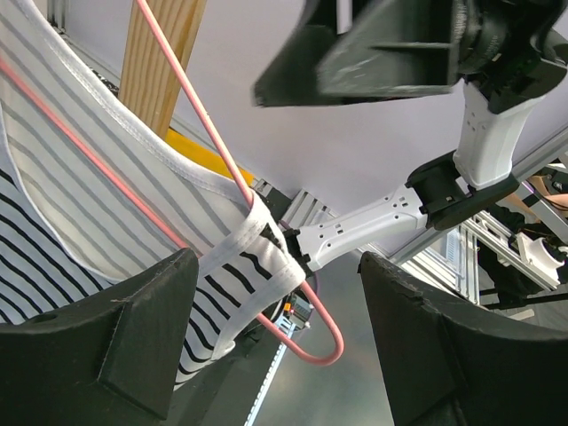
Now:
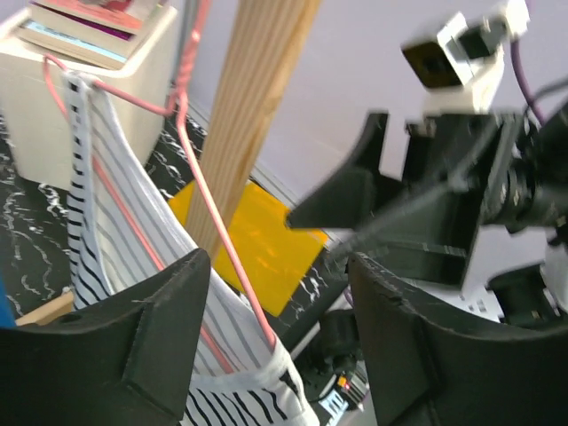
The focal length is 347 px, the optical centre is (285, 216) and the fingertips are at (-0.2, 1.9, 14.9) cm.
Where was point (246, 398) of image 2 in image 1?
[220, 276]
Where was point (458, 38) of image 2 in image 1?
out of view
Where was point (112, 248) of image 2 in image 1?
[31, 164]
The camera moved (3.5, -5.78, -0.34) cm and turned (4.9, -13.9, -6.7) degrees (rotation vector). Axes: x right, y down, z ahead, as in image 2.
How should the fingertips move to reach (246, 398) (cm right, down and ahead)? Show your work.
Match in image 1: (220, 276)
Lens distortion: small
Without the rotation = (220, 276) rotated by (-4.9, 13.9, 6.7) degrees = (296, 303)
Shift in y = 303 - 398 = -95 px
Pixels from centre = 303 - 216 = 87 px
Depth = (focal length × move down - pixels from centre × move ahead) / shift = (347 × (-5.78) - 87 × (-0.34)) / (-95) = (-2005.66 - (-29.58)) / (-95) = -1976.08 / (-95) = 20.8 cm
Right of the camera = (x - centre x) × depth / focal length = (246 - 285) × 20.8 / 347 = -2.3 cm
Down from the camera = (y - centre y) × depth / focal length = (398 - 216) × 20.8 / 347 = 10.9 cm
Offset = (right, down, depth) - fingertips = (-2.3, 10.9, 20.8) - (-0.2, 1.9, 14.9) = (-2.1, 9.0, 5.9) cm
If I closed now, would that point be between the fingertips? no
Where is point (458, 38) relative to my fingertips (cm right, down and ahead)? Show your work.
Match in image 1: out of view, so can't triangulate
Estimated depth ≈ 21.5 cm
Right of the camera ≈ 10.9 cm
Down from the camera ≈ -11.2 cm
Offset = (right, down, depth) - fingertips = (10.9, -11.2, 21.5) - (-0.2, 1.9, 14.9) = (11.1, -13.1, 6.6) cm
If I closed now, would that point be between the fingertips? no
